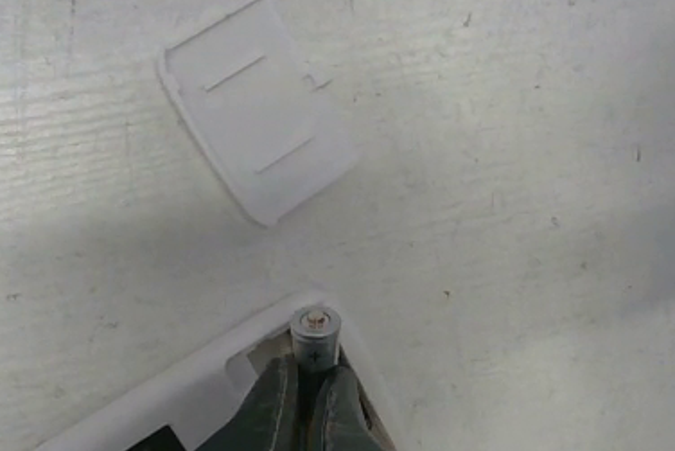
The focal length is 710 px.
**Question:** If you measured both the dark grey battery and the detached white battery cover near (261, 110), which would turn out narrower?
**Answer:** the dark grey battery

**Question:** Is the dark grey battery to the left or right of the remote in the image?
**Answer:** right

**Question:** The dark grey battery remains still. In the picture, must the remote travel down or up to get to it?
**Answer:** up

